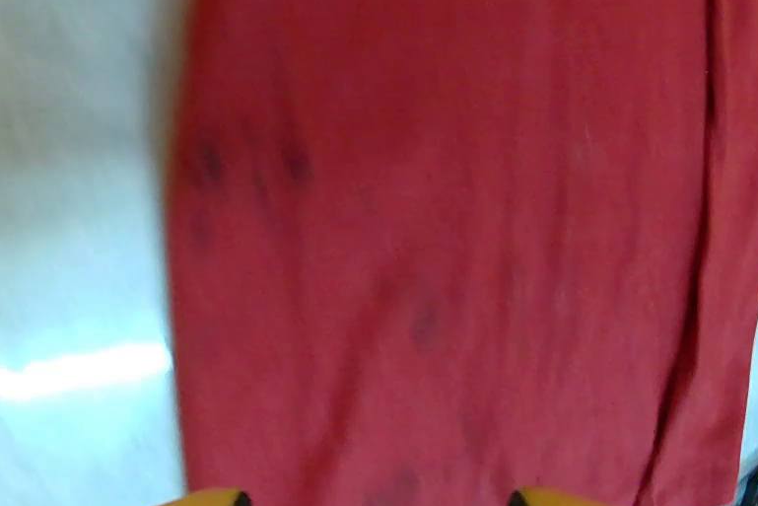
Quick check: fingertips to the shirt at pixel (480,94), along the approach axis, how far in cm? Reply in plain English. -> Close to 11.3 cm.
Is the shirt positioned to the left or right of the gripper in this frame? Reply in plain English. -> Right, as far as I can tell.
